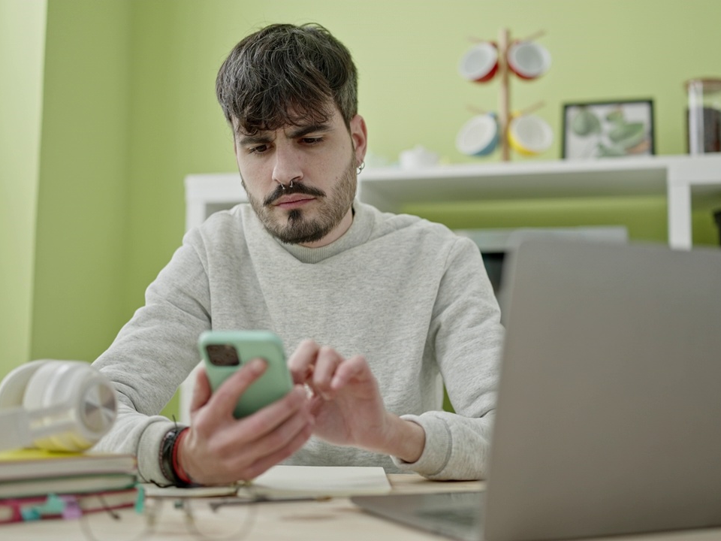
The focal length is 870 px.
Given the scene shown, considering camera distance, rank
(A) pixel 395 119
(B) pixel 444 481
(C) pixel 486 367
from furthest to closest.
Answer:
(A) pixel 395 119, (C) pixel 486 367, (B) pixel 444 481

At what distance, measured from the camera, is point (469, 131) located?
257 centimetres

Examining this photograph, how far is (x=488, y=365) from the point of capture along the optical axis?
1267 mm

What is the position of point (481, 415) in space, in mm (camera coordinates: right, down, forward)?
(169, 202, 1200)

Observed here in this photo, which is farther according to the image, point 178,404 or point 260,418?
point 178,404

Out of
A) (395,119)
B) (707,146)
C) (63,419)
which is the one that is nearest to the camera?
(63,419)

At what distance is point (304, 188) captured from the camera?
4.73ft

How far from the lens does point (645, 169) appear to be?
7.47 ft

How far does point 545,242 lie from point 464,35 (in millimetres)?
2414

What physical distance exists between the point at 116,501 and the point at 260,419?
14cm

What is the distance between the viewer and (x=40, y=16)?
2615mm

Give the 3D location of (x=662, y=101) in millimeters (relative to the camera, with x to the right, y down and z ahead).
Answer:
(924, -516, 2604)

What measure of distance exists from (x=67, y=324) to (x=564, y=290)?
2413 mm

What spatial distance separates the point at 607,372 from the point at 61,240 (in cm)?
239

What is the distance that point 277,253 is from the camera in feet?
5.00

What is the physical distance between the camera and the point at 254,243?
1546 millimetres

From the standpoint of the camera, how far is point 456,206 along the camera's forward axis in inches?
108

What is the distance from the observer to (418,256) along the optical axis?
1.52 metres

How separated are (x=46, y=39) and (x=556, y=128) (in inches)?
61.5

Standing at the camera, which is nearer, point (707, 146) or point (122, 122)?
point (707, 146)

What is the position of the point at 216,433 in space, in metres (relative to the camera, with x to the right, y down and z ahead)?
(-0.13, 0.14, 0.78)

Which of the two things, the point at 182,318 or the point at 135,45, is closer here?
the point at 182,318

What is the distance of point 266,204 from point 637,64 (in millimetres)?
1640
